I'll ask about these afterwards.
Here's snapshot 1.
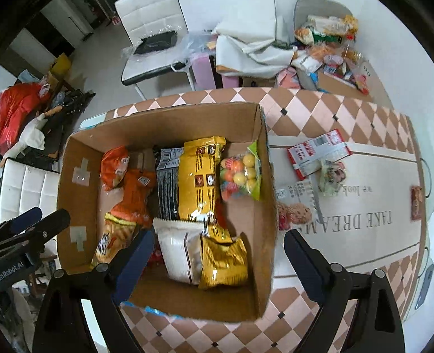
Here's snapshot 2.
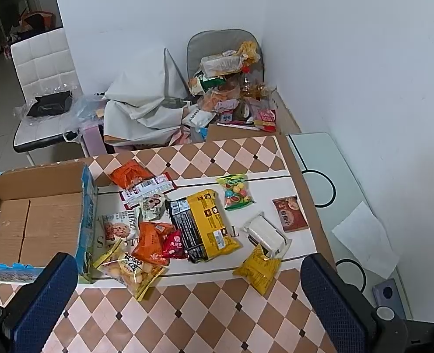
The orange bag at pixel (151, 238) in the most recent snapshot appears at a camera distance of 20.5 inches.
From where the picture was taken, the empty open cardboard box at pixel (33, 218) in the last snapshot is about 21.7 inches away.
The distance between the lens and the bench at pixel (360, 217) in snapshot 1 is 9.2 inches.
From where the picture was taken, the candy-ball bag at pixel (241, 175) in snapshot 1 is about 8.5 inches away.
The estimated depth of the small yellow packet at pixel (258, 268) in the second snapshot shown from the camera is 19.5 inches.
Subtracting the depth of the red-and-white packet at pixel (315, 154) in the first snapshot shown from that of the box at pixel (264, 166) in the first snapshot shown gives -3.2 inches.
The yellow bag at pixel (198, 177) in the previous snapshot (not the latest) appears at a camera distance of 9.3 inches.
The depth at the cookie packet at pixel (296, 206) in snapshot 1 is 9.3 inches.
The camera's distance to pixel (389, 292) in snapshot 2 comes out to 19.2 inches.
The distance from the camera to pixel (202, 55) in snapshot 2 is 47.7 inches.
